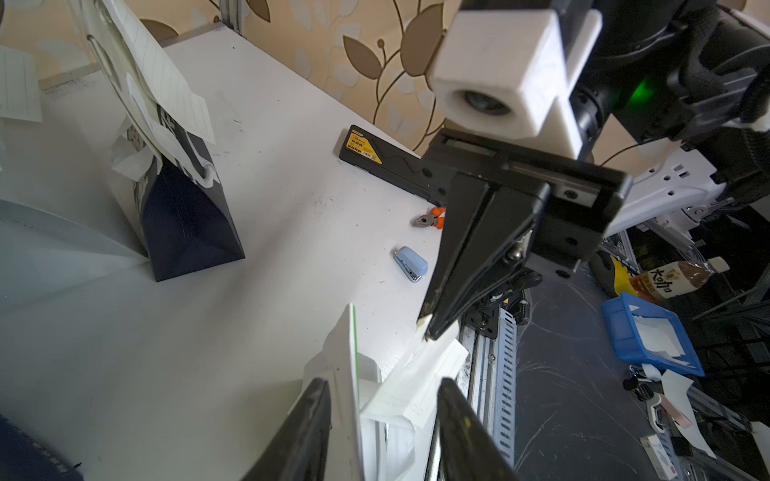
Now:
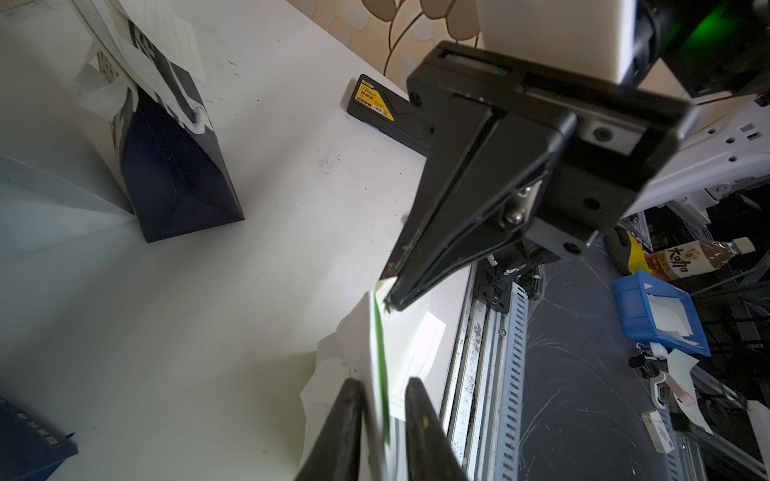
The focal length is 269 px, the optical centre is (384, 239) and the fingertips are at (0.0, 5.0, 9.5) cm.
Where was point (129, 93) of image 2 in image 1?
[154, 160]
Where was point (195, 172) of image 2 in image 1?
[203, 220]
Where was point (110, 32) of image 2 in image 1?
[144, 116]
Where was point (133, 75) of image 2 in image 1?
[158, 147]
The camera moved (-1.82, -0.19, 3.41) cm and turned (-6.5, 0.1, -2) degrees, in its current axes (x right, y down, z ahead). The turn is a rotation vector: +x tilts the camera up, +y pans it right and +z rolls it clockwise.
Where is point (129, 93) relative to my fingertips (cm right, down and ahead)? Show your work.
Same point in image 1: (154, 160)
Lens distortion: small, but non-square pixels can throw off triangulation
Depth by eye: about 17.7 cm
Right of the camera: about -16.8 cm
Down from the camera: about -9.0 cm
Offset = (right, down, depth) - fingertips = (-16.8, -9.0, 17.7) - (0.0, 5.0, 9.5) = (-16.8, -14.0, 8.2) cm
If I closed now, would that point be between the fingertips? no
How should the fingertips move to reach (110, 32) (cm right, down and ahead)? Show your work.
Same point in image 1: (144, 116)
Lens distortion: small
Corrected for the turn = (144, 116) rotated by (6.5, -0.1, 2) degrees = (133, 68)
Disparity in y = 68 - 32 = 36 px
Pixels from centre = 68 - 239 = -171 px
Depth = (focal length * move down - pixels from centre * move ahead) / disparity = (269 * (-0.19) - (-171) * 3.41) / 36 = (-51.11 - (-583.11)) / 36 = 532 / 36 = 14.8 cm
Right of the camera: about -15.1 cm
Down from the camera: about -10.7 cm
Offset = (right, down, depth) - fingertips = (-15.1, -10.7, 14.8) - (0.0, 5.0, 9.5) = (-15.1, -15.7, 5.3) cm
If I closed now, would that point be between the fingertips? no
